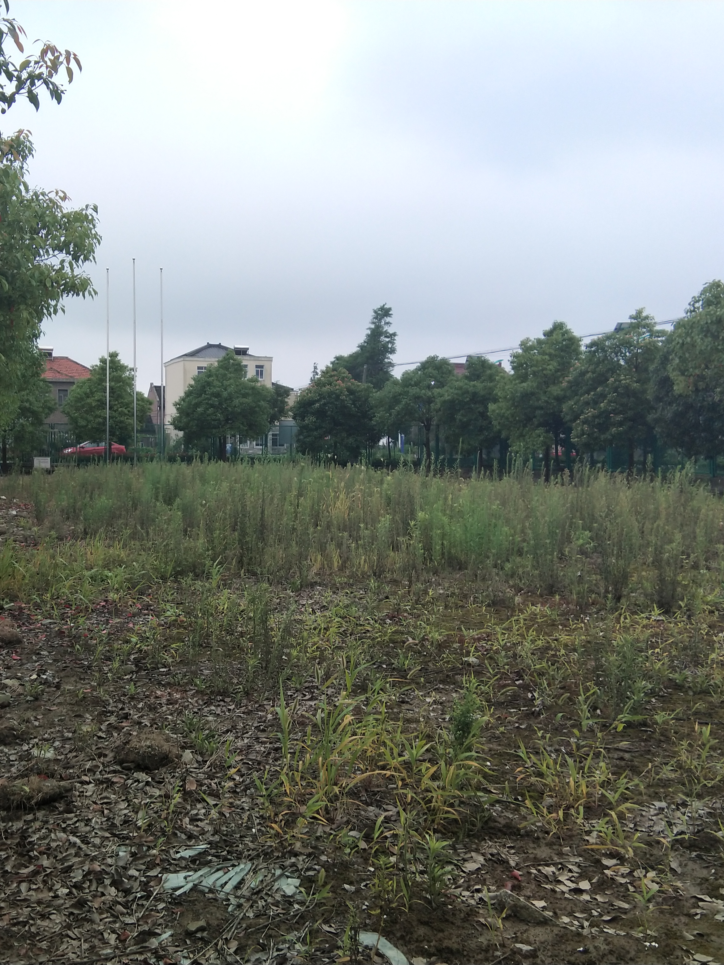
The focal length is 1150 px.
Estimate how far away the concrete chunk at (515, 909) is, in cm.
368.5
